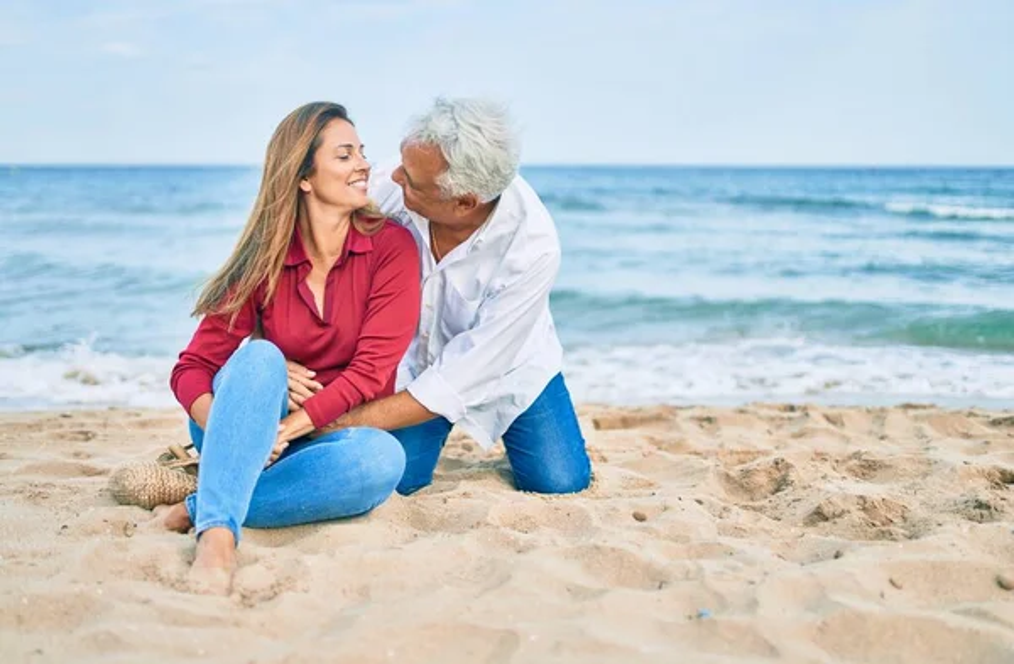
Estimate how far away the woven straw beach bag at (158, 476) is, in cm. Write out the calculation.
Endpoints: (110, 496), (198, 458)
Real span ≈ 31.0 cm
Span in the image = √((198 − 110)² + (496 − 458)²) = 96 px
Focal length ≈ 1040 px
Distance from the camera = focal length × real span / span in the image = 1040 × 31.0 / 96 = 335.8 cm
